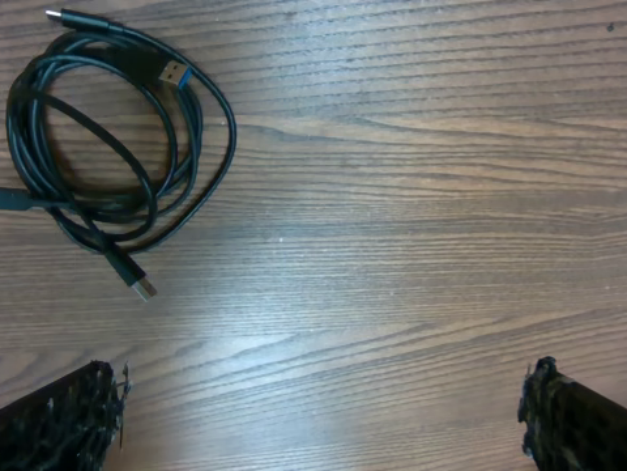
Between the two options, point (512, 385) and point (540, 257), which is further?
point (512, 385)

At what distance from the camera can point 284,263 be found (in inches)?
12.16

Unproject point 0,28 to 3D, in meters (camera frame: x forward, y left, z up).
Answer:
(0.234, 0.170, 0.113)

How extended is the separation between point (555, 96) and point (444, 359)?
0.224 meters

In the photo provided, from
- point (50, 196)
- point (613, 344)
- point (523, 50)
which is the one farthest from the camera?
point (613, 344)

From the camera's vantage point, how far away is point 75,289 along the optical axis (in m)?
0.294

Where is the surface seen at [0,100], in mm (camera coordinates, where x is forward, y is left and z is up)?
(247, 179, 77)

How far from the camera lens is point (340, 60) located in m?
0.263

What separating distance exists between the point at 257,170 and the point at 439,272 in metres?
0.161

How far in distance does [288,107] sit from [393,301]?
6.59 inches

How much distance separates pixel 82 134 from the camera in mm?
259

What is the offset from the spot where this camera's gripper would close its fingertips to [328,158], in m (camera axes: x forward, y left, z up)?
(0.190, -0.008, 0.085)

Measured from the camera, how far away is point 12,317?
0.296m

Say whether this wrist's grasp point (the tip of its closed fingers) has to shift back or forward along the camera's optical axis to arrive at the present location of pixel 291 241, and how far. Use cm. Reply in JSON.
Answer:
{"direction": "forward", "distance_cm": 20.8}

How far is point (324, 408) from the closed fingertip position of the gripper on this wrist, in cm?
29.3

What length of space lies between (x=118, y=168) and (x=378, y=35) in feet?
0.595

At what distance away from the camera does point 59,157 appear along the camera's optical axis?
0.859ft

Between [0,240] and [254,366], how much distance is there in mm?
194

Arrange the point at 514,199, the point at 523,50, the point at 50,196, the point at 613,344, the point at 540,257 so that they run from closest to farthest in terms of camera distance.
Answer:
the point at 50,196 < the point at 523,50 < the point at 514,199 < the point at 540,257 < the point at 613,344

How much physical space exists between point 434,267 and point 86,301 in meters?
0.254

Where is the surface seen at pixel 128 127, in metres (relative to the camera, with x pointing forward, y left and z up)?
(0.261, 0.112, 0.066)

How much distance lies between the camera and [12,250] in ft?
0.915

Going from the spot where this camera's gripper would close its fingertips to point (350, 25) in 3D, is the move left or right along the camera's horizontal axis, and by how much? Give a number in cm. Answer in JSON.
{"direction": "right", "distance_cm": 2.1}

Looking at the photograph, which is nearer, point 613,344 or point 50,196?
point 50,196

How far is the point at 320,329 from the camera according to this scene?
334mm

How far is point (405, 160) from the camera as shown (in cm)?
29.2
